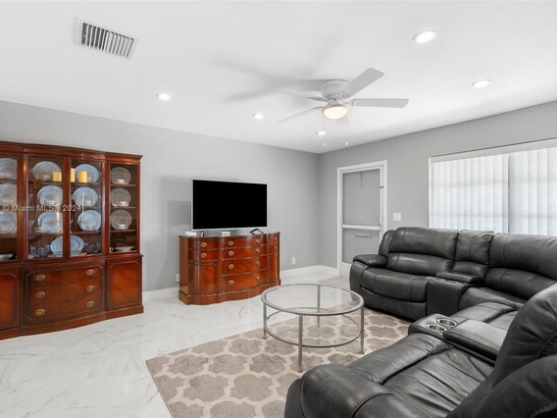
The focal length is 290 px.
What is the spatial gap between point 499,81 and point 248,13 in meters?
2.42

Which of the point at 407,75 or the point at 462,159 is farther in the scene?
the point at 462,159

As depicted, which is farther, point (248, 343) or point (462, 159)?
point (462, 159)

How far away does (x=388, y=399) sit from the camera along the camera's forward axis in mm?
1002

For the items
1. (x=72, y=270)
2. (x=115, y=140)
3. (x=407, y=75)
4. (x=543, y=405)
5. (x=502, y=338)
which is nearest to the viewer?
(x=543, y=405)

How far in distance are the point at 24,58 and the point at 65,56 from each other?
1.14 ft

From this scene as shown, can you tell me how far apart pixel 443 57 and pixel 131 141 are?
363 cm

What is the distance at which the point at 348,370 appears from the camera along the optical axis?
1.22 meters

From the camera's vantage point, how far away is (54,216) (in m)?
3.15

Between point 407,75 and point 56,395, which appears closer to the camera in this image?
point 56,395

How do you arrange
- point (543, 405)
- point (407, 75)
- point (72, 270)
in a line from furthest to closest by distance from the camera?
point (72, 270) > point (407, 75) > point (543, 405)

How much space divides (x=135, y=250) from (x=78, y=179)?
3.49 feet

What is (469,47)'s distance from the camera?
2134 mm

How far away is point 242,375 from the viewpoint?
2213 mm

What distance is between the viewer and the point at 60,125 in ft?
10.9

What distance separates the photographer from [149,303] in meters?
3.84

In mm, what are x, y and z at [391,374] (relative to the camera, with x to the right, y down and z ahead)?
(571, 838, 1470)

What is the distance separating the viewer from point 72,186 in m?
3.25

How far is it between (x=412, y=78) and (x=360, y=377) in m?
2.50

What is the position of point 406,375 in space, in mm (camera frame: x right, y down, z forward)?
(641, 836, 1460)

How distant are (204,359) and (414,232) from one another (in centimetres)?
305

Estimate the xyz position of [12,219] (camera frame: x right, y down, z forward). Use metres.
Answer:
(-2.83, 0.11, 2.94)

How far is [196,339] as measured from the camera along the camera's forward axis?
2838mm
